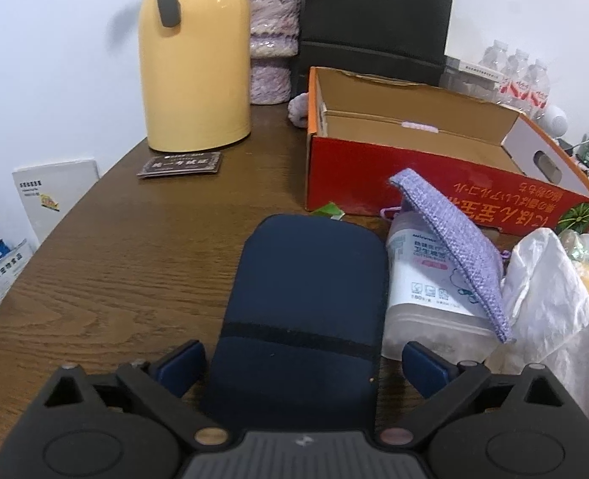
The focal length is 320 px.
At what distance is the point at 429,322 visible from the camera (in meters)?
0.13

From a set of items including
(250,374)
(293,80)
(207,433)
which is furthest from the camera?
(293,80)

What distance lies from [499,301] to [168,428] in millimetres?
146

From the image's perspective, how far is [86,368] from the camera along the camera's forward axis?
13.7 centimetres

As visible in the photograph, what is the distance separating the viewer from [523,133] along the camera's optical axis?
1.179 feet

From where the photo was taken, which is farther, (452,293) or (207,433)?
(452,293)

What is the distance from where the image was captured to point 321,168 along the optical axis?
0.23 meters

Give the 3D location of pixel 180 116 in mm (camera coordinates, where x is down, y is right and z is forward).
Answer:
(-142, -129, 323)

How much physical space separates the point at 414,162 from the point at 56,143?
946 mm

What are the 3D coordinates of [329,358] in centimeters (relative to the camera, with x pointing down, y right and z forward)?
(4.5, 1.3, 11.4)

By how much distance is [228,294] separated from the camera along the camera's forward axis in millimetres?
187

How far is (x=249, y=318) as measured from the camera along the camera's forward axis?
0.12 meters

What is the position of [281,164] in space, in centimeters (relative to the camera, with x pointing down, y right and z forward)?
(-8.1, -1.5, 33.3)

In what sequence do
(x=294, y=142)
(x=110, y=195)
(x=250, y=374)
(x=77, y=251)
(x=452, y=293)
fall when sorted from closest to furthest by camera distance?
1. (x=250, y=374)
2. (x=452, y=293)
3. (x=77, y=251)
4. (x=110, y=195)
5. (x=294, y=142)

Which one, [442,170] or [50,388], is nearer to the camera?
[50,388]

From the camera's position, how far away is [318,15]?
0.44m

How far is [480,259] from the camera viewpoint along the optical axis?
131 millimetres

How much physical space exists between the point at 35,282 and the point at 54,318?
0.173ft

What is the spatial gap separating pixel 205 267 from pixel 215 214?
6.4 cm

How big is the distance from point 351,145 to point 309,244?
9.9 cm

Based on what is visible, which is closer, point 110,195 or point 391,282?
point 391,282

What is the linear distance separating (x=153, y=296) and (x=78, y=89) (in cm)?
76.8

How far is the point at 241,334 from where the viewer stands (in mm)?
121
